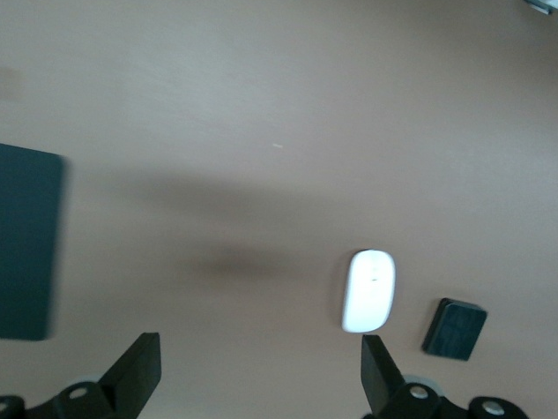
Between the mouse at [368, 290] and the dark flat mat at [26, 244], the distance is 38.7 cm.
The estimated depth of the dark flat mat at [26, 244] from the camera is 35.3 cm.
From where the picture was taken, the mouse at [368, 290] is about 42.6 cm away.
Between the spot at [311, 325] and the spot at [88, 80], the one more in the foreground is the spot at [88, 80].
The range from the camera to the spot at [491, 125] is 42.9 cm.
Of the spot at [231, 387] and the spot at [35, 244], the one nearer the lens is the spot at [35, 244].
